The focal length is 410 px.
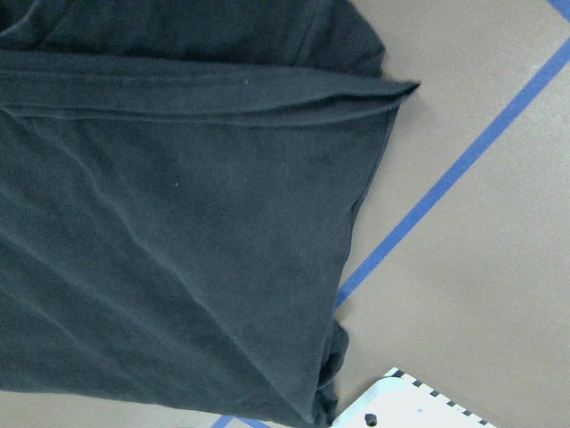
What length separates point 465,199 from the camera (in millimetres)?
280

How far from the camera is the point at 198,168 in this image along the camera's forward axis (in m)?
0.269

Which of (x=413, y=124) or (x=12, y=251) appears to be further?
(x=12, y=251)

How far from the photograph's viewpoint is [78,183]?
0.277m

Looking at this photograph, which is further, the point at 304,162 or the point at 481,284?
the point at 481,284

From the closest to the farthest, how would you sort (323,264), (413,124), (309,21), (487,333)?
(309,21) < (413,124) < (323,264) < (487,333)

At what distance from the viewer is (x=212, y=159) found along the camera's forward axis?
267mm

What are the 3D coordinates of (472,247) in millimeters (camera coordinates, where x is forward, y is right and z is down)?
(295, 133, 25)

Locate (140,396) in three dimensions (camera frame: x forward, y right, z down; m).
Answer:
(0.360, -0.128, 0.161)

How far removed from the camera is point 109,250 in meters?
0.299

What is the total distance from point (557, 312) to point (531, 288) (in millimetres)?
33

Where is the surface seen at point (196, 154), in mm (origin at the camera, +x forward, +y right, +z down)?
(266, -58, -37)

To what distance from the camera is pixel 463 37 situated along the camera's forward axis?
24.1cm

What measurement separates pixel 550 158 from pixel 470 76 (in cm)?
7.9

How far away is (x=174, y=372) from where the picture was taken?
344 millimetres

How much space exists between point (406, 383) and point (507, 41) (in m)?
0.268

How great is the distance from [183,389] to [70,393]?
10.5cm

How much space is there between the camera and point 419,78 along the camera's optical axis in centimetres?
25.1

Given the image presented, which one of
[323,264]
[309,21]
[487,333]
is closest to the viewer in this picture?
[309,21]

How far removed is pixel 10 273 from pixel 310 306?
9.06 inches

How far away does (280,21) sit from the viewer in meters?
0.238

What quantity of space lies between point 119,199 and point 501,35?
10.13 inches
